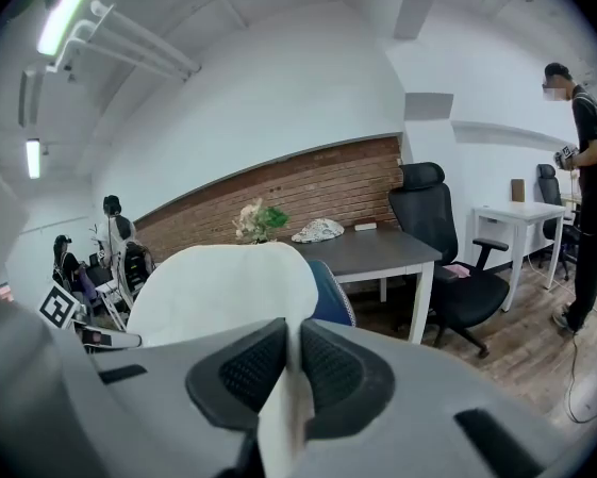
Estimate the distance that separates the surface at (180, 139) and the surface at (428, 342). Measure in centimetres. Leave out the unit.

280.3

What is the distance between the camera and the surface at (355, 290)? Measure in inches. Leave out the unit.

57.5

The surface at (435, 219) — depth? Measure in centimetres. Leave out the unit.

85.9

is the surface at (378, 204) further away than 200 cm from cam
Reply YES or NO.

NO

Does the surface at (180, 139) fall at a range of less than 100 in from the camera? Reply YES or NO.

YES

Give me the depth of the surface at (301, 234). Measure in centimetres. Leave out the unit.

129.0

